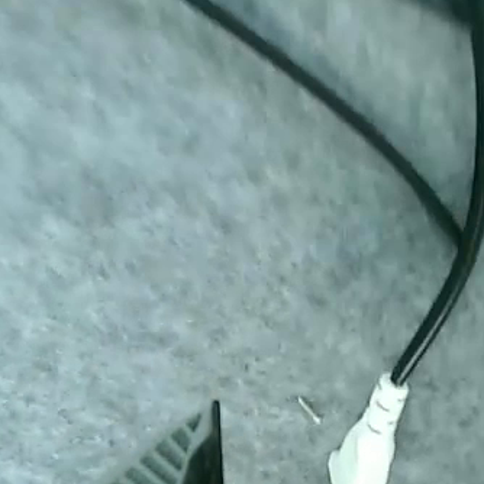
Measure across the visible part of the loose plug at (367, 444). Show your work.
Physical size: about 1.5 cm
Endpoints: (343, 440), (395, 450)
Size in the image = sqrt((395 - 343)^2 + (450 - 440)^2) = 53 px
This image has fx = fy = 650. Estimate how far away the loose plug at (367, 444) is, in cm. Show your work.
Depth = focal length * physical size / size in the image = 650 * 1.5 / 53 = 18.4 cm
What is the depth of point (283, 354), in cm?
18.0
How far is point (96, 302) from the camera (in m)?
0.172
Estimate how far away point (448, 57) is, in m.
0.144
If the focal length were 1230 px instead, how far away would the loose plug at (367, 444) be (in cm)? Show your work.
Depth = focal length * physical size / size in the image = 1230 * 1.5 / 53 = 34.8 cm
